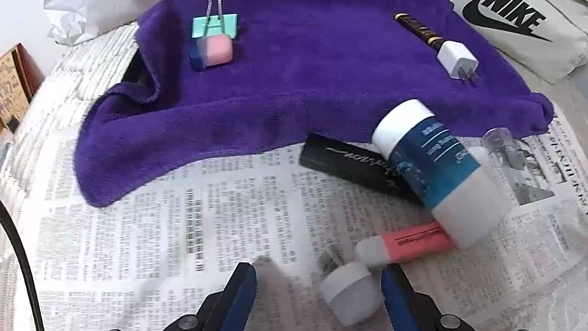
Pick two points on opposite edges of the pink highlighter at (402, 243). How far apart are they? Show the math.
Real size ≈ 1.6 cm
Edges: (400, 230), (407, 261)
Apparent size = √((407 − 400)² + (261 − 230)²) = 32 px
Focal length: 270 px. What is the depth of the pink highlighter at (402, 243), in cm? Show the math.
Depth = focal length × real size / apparent size = 270 × 1.6 / 32 = 13.5 cm
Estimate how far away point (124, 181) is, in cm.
13.2
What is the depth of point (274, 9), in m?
0.237
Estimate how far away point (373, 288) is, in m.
0.111
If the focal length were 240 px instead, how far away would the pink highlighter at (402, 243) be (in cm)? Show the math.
Depth = focal length × real size / apparent size = 240 × 1.6 / 32 = 12.0 cm
